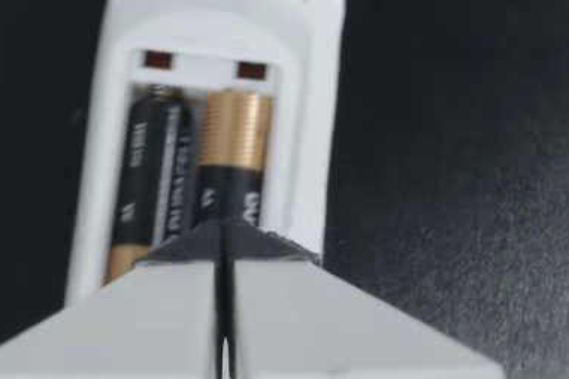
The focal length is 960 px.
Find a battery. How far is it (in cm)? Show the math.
Pixel: (235, 117)
Edges: (199, 153), (264, 160)
Apparent size = √((264 − 199)² + (160 − 153)²) = 65 px
True size ≈ 1.3 cm
Distance = focal length × true size ÷ apparent size = 960 × 1.3 ÷ 65 = 19.2 cm
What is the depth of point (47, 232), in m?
0.214
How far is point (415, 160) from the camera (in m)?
0.222
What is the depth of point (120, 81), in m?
0.197
